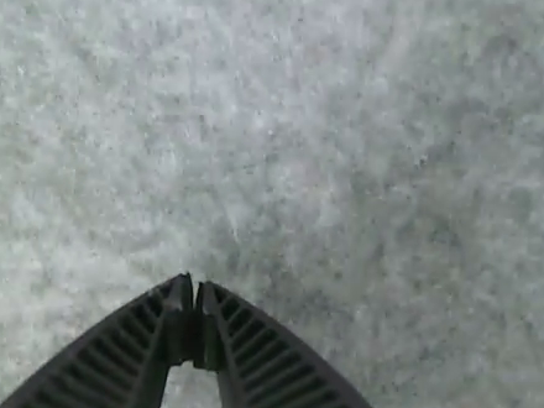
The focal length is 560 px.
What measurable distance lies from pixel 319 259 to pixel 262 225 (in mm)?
17

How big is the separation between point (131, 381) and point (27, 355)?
0.063m

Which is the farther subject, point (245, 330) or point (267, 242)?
point (267, 242)

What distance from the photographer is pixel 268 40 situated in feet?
0.495

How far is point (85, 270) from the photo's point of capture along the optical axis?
0.146m

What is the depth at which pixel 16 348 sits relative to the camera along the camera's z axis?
0.144 metres

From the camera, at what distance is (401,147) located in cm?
14.9

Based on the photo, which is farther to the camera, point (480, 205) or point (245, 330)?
point (480, 205)

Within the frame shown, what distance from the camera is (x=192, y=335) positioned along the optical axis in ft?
0.411

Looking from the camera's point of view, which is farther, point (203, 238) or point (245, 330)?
point (203, 238)

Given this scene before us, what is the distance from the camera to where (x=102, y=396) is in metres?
0.091

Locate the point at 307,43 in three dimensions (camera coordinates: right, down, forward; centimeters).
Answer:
(0.9, -4.3, 15.1)

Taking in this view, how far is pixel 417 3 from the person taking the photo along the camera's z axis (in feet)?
0.498

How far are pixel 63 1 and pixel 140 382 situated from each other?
4.27 inches

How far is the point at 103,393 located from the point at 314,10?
110 mm

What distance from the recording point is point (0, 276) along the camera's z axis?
0.477 ft

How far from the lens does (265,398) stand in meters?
0.094

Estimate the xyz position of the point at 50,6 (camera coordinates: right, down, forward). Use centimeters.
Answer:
(-6.1, -5.4, 15.1)

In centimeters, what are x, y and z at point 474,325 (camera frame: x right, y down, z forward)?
(5.1, 3.1, 14.5)

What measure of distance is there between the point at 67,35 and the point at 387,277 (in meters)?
0.108

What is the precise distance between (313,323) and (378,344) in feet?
0.057
